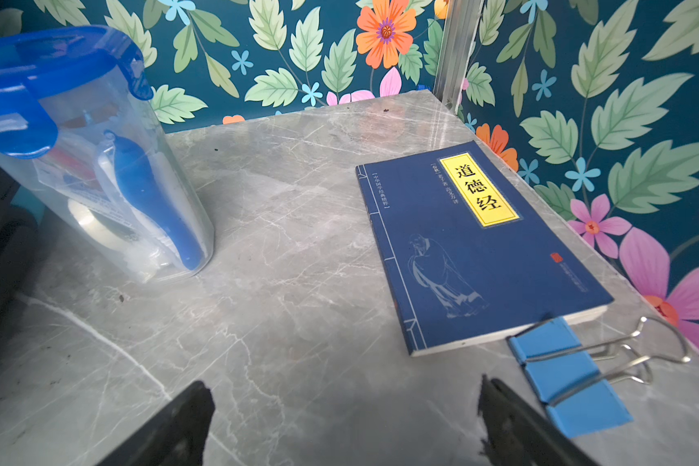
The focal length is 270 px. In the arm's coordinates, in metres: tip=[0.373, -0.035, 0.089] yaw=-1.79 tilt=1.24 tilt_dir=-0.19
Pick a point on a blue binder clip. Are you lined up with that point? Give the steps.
Blue binder clip: pixel (585, 408)
Going straight down, the gripper lands at: (348, 441)
Gap right in the picture ≈ 0.123 m
Gap up in the picture ≈ 0.008 m
Picture right, in the arm's axes = (cos(yaw), sin(yaw)) = (cos(-1.79), sin(-1.79)) = (-0.217, -0.976)
Picture up, in the arm's axes = (-sin(yaw), cos(yaw)) = (0.976, -0.217)
Move = gap right · picture right + gap up · picture up = 0.123 · (-0.217, -0.976) + 0.008 · (0.976, -0.217) = (-0.019, -0.122) m
New position = tip + move = (0.373, -0.035) + (-0.019, -0.122) = (0.354, -0.157) m
Length of the move = √((-0.019)² + (-0.122)²) = 0.123 m
Lined up (within 0.02 m)? 0.123 ≥ 0.02, so no
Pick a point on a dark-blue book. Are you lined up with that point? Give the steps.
Dark-blue book: pixel (482, 272)
Going straight down, the gripper lands at: (348, 441)
Gap right in the picture ≈ 0.099 m
Gap up in the picture ≈ 0.091 m
Picture right, in the arm's axes = (cos(yaw), sin(yaw)) = (cos(-1.79), sin(-1.79)) = (-0.217, -0.976)
Picture up, in the arm's axes = (-sin(yaw), cos(yaw)) = (0.976, -0.217)
Move = gap right · picture right + gap up · picture up = 0.099 · (-0.217, -0.976) + 0.091 · (0.976, -0.217) = (0.067, -0.116) m
New position = tip + move = (0.373, -0.035) + (0.067, -0.116) = (0.440, -0.151) m
Length of the move = √(0.067² + (-0.116)²) = 0.134 m
Lined up (within 0.02 m)? 0.134 ≥ 0.02, so no
